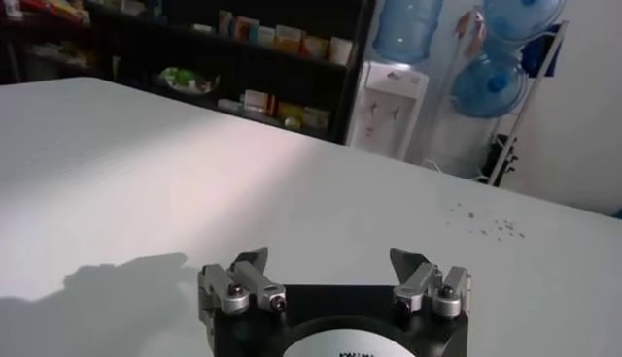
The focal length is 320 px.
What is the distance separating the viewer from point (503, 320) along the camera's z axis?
0.300m

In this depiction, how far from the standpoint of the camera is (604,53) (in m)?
1.484

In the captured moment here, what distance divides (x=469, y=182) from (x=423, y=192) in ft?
0.455

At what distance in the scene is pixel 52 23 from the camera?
4.840ft

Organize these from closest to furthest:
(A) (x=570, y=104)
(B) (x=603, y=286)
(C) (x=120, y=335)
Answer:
(C) (x=120, y=335) → (B) (x=603, y=286) → (A) (x=570, y=104)

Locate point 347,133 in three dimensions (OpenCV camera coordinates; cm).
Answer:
(16.5, -23.4, 160.1)

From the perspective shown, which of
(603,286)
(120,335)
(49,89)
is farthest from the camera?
(49,89)

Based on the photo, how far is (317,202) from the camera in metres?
0.432

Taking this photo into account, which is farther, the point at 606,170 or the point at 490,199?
the point at 606,170

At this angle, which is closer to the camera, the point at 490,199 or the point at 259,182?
the point at 259,182

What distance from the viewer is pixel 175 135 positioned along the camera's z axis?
541 millimetres

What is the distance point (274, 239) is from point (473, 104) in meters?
1.305

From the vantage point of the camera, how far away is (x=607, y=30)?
1.448m

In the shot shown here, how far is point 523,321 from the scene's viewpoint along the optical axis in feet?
0.994

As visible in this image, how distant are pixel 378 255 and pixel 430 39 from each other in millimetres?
1363

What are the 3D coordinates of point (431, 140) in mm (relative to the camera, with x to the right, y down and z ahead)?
(671, -229, 1832)

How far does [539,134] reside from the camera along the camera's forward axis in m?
1.694

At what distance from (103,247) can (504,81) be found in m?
1.401

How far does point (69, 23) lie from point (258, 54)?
92.5cm

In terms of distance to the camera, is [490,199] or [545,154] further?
[545,154]

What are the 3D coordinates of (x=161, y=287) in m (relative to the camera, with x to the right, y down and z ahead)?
(-0.127, 0.089, 0.263)

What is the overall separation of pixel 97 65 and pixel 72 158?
218.8 cm

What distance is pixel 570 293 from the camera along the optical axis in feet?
1.163
